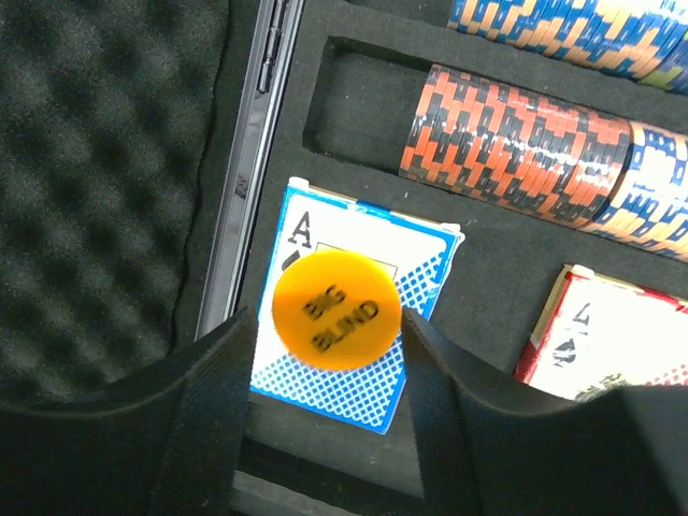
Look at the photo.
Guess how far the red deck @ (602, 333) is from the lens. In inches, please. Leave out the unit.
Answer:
6.0
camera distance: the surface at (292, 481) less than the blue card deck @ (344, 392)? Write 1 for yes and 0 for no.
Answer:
0
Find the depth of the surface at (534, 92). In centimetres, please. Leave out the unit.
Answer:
13.9
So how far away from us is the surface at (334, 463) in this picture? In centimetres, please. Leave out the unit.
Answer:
21.9
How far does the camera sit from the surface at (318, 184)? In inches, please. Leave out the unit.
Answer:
6.3
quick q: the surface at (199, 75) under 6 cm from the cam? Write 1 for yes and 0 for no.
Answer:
0
